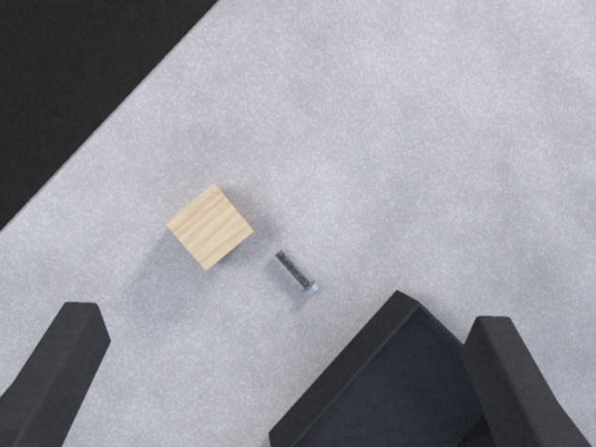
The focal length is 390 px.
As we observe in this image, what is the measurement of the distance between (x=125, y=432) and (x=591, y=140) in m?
0.37

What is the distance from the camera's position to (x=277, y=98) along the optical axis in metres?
0.25

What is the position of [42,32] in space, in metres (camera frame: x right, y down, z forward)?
(-0.340, -0.254, 0.513)

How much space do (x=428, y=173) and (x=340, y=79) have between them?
0.09 m

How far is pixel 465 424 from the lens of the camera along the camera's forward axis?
11.01 inches

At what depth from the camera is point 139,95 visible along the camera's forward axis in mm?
235

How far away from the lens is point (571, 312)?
0.29 m

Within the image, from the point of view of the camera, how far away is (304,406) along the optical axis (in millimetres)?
249

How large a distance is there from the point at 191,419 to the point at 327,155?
0.627 ft

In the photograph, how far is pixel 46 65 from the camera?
570 millimetres

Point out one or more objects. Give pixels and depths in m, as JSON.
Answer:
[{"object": "tray", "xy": [390, 389], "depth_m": 0.269}, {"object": "block", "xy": [209, 226], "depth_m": 0.213}, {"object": "bolt", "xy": [298, 275], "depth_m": 0.249}]

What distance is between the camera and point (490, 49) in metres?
0.27

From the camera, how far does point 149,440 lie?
0.25m

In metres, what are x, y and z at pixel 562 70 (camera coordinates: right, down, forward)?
(0.183, -0.106, 0.280)

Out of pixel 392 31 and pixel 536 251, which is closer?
pixel 392 31

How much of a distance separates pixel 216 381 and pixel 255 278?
0.231 feet
